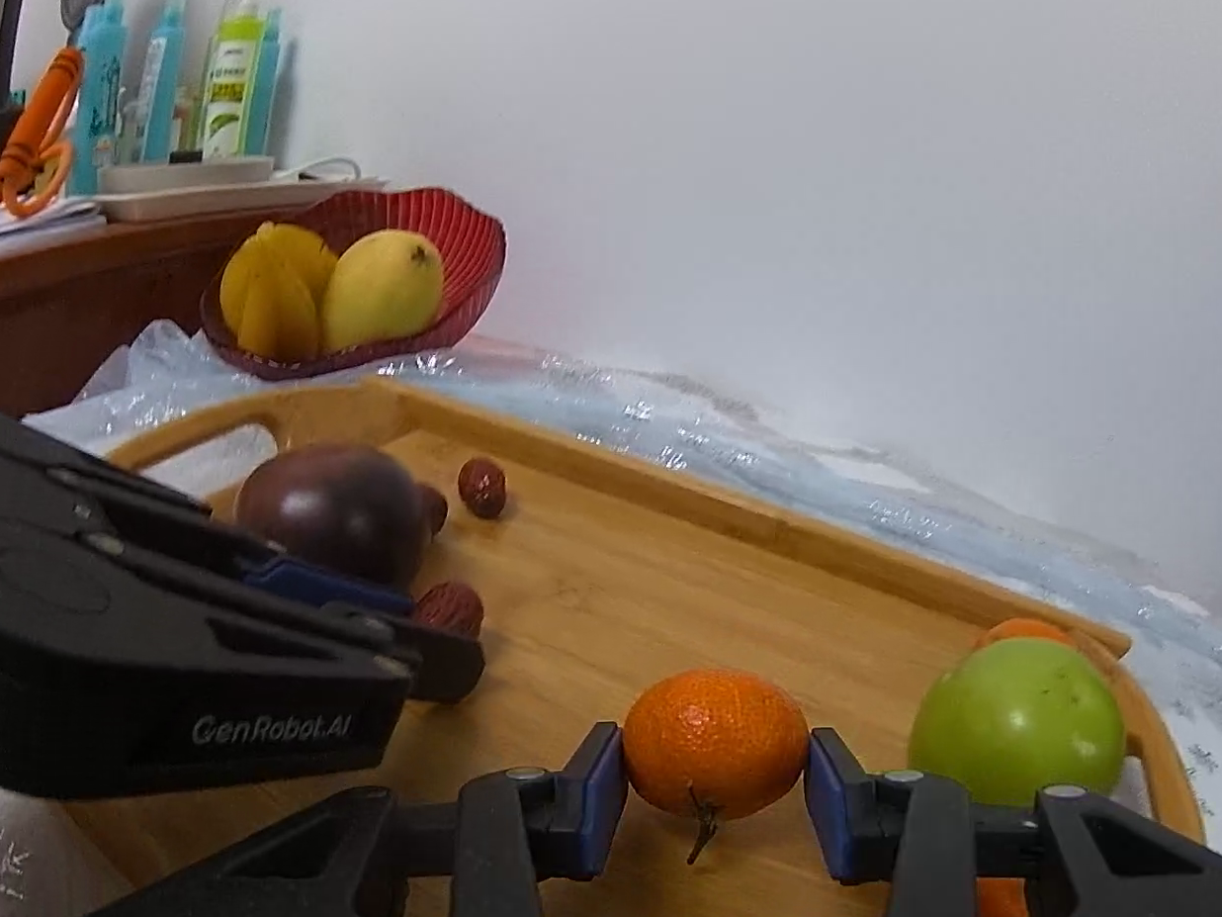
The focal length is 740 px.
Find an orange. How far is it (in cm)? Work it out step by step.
Position in the image: (717, 743)
Edges: (640, 797), (785, 691)
Size in the image = sqrt((785 - 640)^2 + (797 - 691)^2) = 180 px
Real size ≈ 3.4 cm
Depth = focal length * real size / size in the image = 740 * 3.4 / 180 = 14.0 cm
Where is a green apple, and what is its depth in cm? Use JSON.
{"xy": [1018, 722], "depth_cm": 16.3}
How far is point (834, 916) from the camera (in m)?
0.16
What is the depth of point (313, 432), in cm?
28.4
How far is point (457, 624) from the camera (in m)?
0.19
